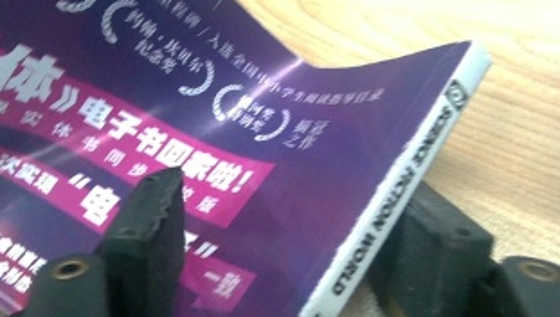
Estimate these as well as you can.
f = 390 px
Answer this for the image: the surface at (398, 49) closer to the camera than the surface at (180, 208)? True or false?
False.
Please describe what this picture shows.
A glossy purple paperback with Chinese text and pink bands on its cover is seen between two black gripper fingers, above a light wood-grain surface.
Distance, the surface at (256, 71) to the magazine at (161, 112)?
Close to 3.2 cm.
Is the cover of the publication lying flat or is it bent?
The cover is bent, curving visibly along its upper edge.
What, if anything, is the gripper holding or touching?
The gripper appears to be holding a purple paperback with a pale spine between its black fingers.
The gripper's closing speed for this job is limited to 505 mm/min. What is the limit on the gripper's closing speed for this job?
The gripper's closing speed is limited to 505 mm/min.
camera to the magazine at (161, 112) distance pls
The camera is 11.6 cm from the magazine at (161, 112).
